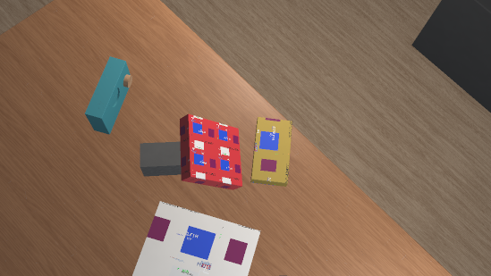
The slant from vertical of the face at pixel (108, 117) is 0°.
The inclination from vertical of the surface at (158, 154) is 90°.
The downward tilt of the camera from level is 67°.
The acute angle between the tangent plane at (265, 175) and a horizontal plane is 1°.
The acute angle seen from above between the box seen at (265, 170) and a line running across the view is 84°.
